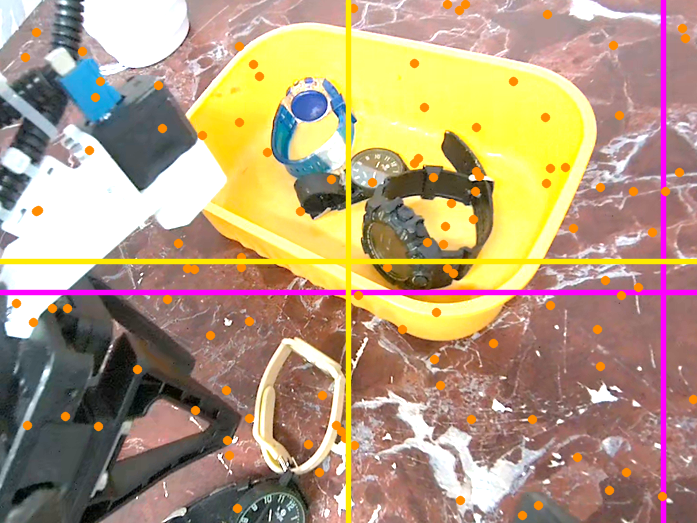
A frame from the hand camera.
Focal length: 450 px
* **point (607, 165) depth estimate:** 32 centimetres.
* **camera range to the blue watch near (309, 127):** 38 centimetres.
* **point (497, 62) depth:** 29 centimetres.
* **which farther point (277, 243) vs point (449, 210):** Point (449, 210).
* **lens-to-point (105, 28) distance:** 41 centimetres.
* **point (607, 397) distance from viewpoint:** 26 centimetres.
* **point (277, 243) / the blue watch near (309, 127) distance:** 15 centimetres.
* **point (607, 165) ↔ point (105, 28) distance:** 44 centimetres.
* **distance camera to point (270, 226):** 34 centimetres.
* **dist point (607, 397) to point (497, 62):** 19 centimetres.
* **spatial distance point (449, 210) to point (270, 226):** 13 centimetres.
